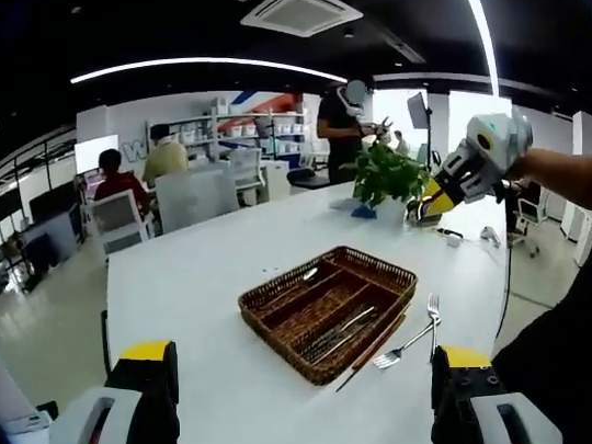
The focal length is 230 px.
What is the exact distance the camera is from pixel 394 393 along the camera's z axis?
0.866ft

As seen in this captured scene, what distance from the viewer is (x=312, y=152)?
5452 millimetres

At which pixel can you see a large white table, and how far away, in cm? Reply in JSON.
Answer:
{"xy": [229, 281], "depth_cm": 60.0}

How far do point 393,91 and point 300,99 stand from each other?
8.110ft

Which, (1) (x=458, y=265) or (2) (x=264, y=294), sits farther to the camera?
(1) (x=458, y=265)

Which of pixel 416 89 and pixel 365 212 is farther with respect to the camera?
pixel 416 89

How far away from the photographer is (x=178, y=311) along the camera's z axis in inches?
18.78

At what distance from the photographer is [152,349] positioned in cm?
8.1

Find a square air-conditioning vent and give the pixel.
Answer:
(300, 7)

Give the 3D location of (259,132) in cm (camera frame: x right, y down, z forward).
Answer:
(-66.0, -159.3, 384.9)

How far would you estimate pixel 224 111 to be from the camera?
4.69 meters

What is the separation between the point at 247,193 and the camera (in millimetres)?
3739

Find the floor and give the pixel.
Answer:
[48, 329]

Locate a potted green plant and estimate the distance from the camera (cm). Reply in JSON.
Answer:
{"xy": [387, 170], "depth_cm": 82.5}

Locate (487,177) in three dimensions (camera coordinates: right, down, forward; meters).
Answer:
(0.249, -0.064, 0.222)

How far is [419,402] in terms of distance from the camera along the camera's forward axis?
9.21 inches

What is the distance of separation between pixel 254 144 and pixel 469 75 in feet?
17.09

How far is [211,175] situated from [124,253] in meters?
0.64

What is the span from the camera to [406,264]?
2.041 feet

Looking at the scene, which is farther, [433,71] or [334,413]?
[433,71]

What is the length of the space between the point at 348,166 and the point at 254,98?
533.7 centimetres
